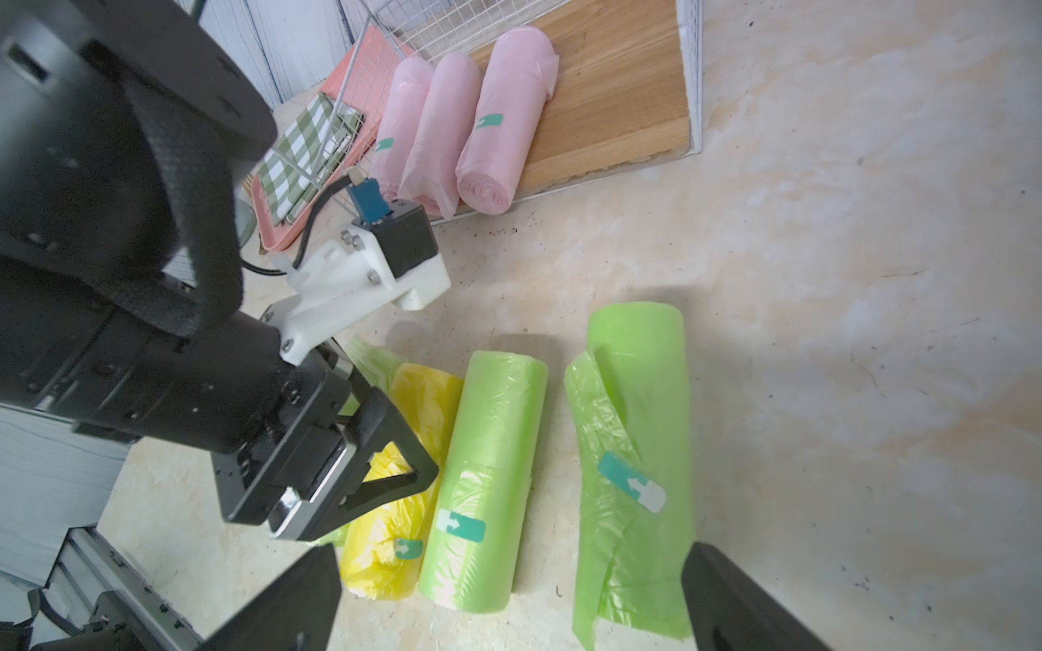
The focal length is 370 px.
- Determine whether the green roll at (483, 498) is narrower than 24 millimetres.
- No.
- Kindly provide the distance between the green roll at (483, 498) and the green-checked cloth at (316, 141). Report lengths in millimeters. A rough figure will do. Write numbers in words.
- Five hundred eighteen millimetres.
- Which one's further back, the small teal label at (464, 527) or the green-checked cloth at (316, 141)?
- The green-checked cloth.
